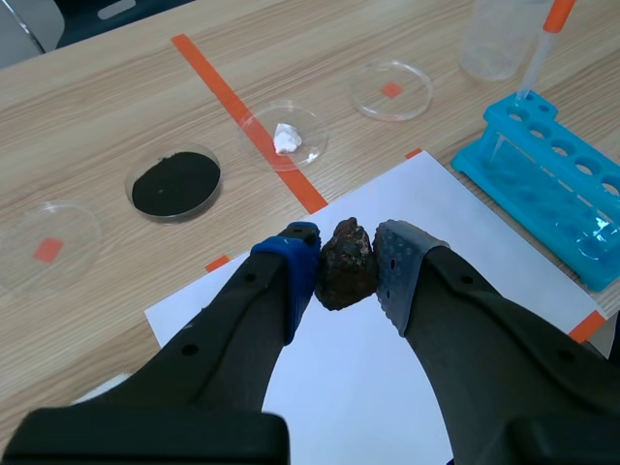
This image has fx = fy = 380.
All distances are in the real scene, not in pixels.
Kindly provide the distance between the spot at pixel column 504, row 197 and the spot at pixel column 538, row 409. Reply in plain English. Close to 296 mm.
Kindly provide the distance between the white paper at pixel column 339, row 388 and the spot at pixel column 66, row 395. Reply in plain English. Close to 194 mm.
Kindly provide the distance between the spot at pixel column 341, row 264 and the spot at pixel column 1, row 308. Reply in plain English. Close to 313 mm.
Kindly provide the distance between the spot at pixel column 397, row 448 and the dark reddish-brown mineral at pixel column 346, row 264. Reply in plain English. Close to 179 mm.
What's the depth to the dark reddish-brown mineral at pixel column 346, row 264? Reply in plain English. Depth: 131 mm.
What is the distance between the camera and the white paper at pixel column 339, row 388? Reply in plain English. I'd estimate 268 mm.
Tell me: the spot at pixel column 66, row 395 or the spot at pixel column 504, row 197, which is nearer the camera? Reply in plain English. the spot at pixel column 66, row 395
